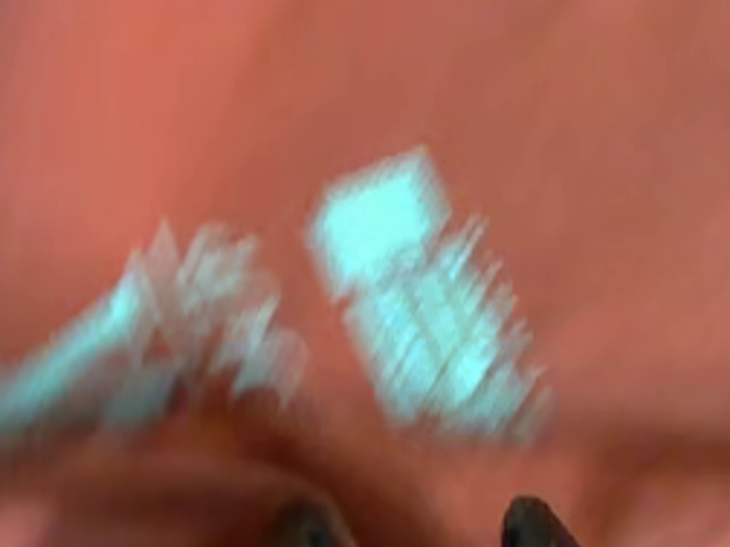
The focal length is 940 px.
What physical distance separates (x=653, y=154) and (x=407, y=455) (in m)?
0.053

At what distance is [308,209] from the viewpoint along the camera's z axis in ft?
0.389

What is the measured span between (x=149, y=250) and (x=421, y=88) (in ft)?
0.131

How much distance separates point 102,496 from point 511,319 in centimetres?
5.4

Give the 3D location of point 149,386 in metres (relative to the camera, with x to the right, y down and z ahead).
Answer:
(-0.025, 0.013, 0.113)

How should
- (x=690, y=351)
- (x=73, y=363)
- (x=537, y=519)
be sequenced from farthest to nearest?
(x=690, y=351), (x=73, y=363), (x=537, y=519)

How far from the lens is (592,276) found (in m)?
0.126

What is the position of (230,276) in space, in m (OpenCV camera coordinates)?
(-0.016, 0.000, 0.117)

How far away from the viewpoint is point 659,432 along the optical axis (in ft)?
0.423

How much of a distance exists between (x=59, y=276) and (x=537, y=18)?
6.9 cm

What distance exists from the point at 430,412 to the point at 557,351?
1.9 centimetres

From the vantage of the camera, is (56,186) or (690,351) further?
(690,351)

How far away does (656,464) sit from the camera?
0.129 meters

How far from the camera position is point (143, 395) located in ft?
0.370

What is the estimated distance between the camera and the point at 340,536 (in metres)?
0.117

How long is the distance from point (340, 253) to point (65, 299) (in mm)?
33

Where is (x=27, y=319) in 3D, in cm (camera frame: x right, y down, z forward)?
(-3.6, 0.5, 10.5)

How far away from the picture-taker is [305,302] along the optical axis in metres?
0.118

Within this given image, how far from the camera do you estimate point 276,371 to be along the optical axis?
0.384 ft

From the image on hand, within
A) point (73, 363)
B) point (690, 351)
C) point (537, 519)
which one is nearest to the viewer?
point (537, 519)

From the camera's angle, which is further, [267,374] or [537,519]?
[267,374]

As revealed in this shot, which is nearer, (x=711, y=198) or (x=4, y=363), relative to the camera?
(x=4, y=363)

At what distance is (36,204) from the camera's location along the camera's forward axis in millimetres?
104
